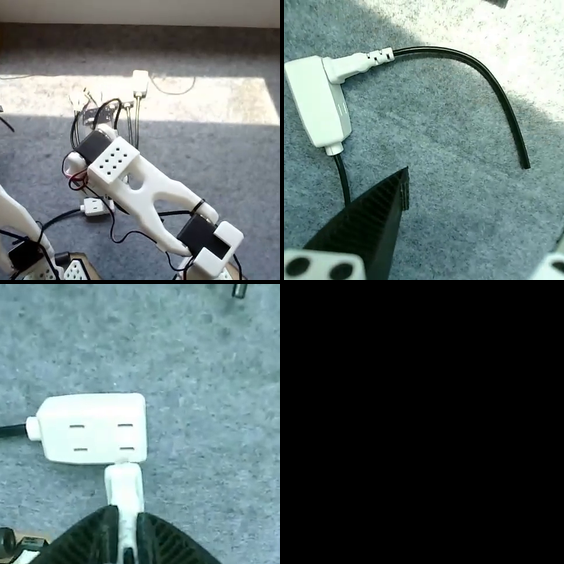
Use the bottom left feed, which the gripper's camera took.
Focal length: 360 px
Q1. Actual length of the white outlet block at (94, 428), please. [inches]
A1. 2.2 in

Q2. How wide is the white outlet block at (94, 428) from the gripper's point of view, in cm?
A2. 3.2 cm

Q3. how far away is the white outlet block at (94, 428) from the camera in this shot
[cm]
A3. 16.1 cm

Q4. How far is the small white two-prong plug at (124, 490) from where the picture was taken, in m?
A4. 0.142 m

